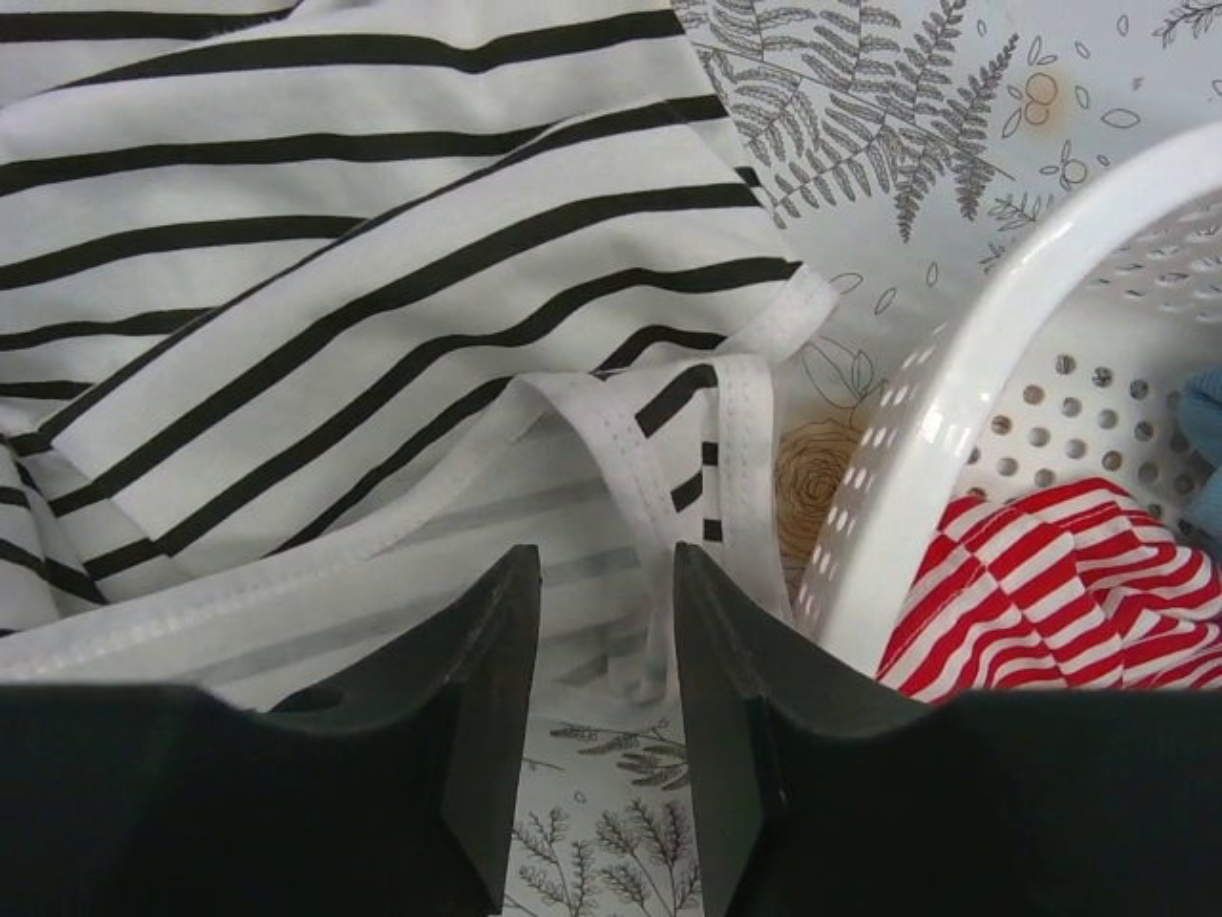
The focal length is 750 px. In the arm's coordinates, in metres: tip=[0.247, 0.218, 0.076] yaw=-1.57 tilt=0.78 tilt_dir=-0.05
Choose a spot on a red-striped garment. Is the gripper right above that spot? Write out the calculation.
Red-striped garment: pixel (1058, 587)
Spot straight below the gripper: (599, 533)
Gap right in the picture ~ 0.111 m
Gap up in the picture ~ -0.012 m
Picture right, in the arm's axes = (cos(yaw), sin(yaw)) = (cos(-1.57), sin(-1.57)) = (0.001, -1.000)
Picture up, in the arm's axes = (-sin(yaw), cos(yaw)) = (1.000, 0.001)
Move = gap right * picture right + gap up * picture up = 0.111 * (0.001, -1.000) + (-0.012) * (1.000, 0.001) = (-0.012, -0.111) m
Target = tip + move = (0.247, 0.218) + (-0.012, -0.111) = (0.235, 0.107) m
Length of the move = sqrt((-0.012)**2 + (-0.111)**2) = 0.112 m
Lined up (within 0.02 m)? 0.112 >= 0.02, so no
